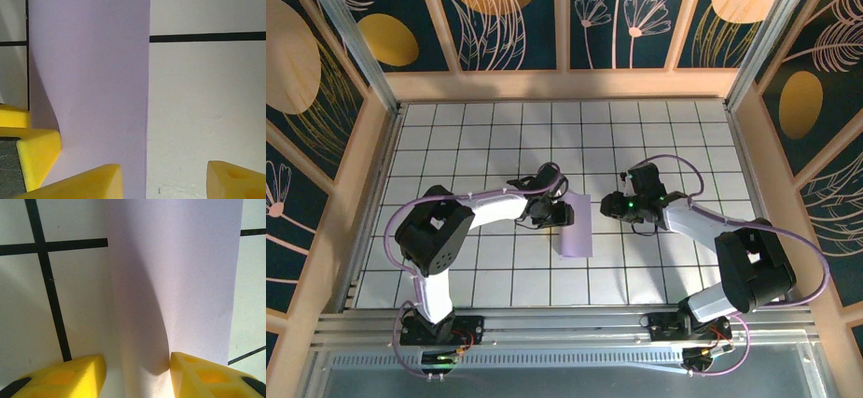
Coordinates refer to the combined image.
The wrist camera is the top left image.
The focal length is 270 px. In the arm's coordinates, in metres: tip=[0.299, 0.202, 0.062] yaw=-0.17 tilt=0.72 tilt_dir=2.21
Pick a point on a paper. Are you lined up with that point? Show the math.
Paper: at (91, 66)
Going straight down, the gripper lands at: (217, 144)
Error right in the picture ≈ -0.085 m
Error up in the picture ≈ 0.043 m
Picture right, in the arm's axes = (cos(yaw), sin(yaw)) = (cos(-0.17), sin(-0.17)) = (0.986, -0.169)
Picture up, in the arm's axes = (-sin(yaw), cos(yaw)) = (0.169, 0.986)
Move = error right × picture right + error up × picture up = -0.085 × (0.986, -0.169) + 0.043 × (0.169, 0.986) = (-0.077, 0.057) m
New position = tip + move = (0.299, 0.202) + (-0.077, 0.057) = (0.222, 0.259) m
Length of the move = √((-0.077)² + 0.057²) = 0.096 m
Lined up (within 0.02 m)? 0.096 ≥ 0.02, so no
